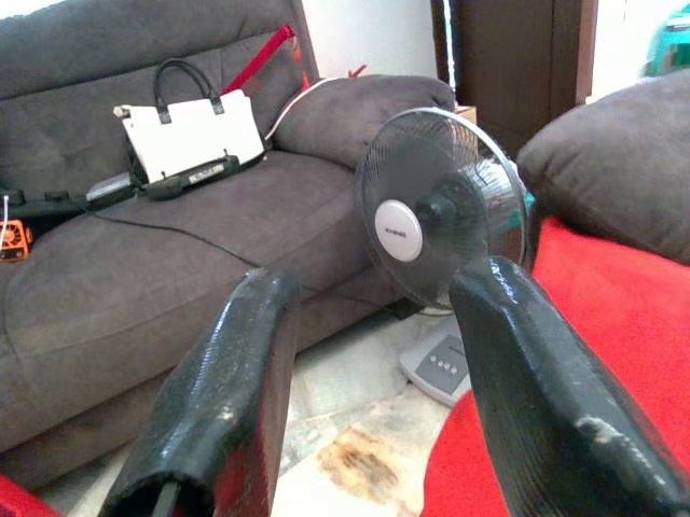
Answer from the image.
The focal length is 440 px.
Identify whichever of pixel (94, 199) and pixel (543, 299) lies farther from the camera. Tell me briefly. I'd go with pixel (94, 199).
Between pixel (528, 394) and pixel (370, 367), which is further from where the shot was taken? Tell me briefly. Pixel (370, 367) is deeper.
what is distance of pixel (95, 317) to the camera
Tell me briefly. I'd estimate 722 mm.
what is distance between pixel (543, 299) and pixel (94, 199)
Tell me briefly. Roughly 1001 mm.
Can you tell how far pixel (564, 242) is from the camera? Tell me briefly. That's 471 mm.
